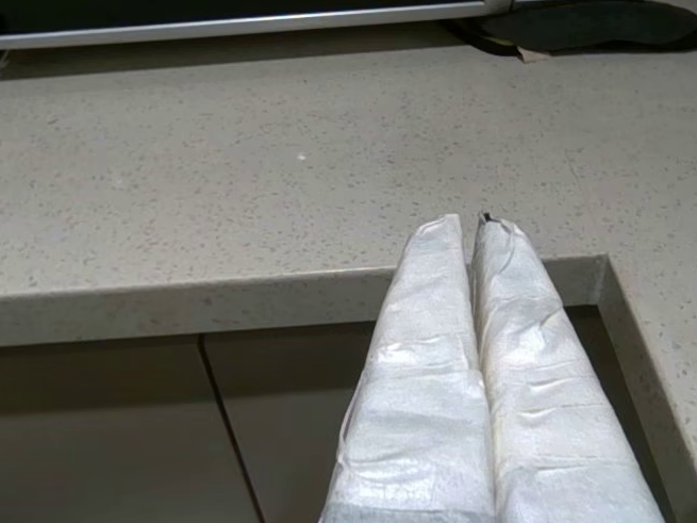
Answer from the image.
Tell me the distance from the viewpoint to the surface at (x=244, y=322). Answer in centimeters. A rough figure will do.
Its depth is about 34 centimeters.

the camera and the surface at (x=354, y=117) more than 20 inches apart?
no

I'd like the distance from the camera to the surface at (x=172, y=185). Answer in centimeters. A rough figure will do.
Its depth is about 39 centimeters.

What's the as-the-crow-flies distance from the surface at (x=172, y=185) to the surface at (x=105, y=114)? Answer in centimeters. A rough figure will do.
The distance is about 10 centimeters.

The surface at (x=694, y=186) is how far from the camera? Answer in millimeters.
About 352 millimeters.

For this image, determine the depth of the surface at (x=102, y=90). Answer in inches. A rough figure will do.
That's 18 inches.

